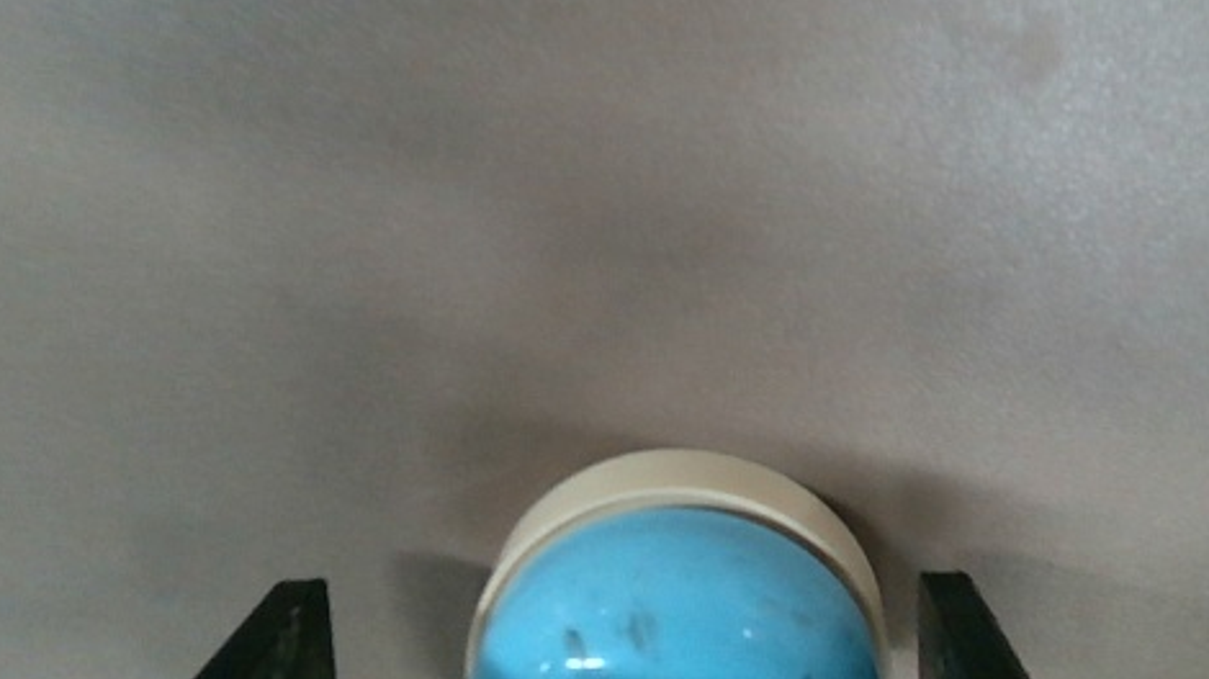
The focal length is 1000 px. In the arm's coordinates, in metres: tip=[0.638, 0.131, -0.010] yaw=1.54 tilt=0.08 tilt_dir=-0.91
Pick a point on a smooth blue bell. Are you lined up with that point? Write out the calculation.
Smooth blue bell: pixel (672, 651)
Where the gripper would land: (624, 592)
Error right in the picture ≈ 0.011 m
Error up in the picture ≈ 0.014 m, ignoring height (the point only appears below the landing spot because of the viewpoint)
Picture right, in the arm's axes = (cos(yaw), sin(yaw)) = (cos(1.54), sin(1.54)) = (0.031, 1.000)
Picture up, in the arm's axes = (-sin(yaw), cos(yaw)) = (-1.000, 0.031)
Move = error right * picture right + error up * picture up = 0.011 * (0.031, 1.000) + 0.014 * (-1.000, 0.031) = (-0.014, 0.011) m
Target = tip + move = (0.638, 0.131) + (-0.014, 0.011) = (0.624, 0.142) m
Length of the move = sqrt((-0.014)^2 + 0.011^2) = 0.018 m
Lined up (within 0.02 m)? 0.018 < 0.02, so yes
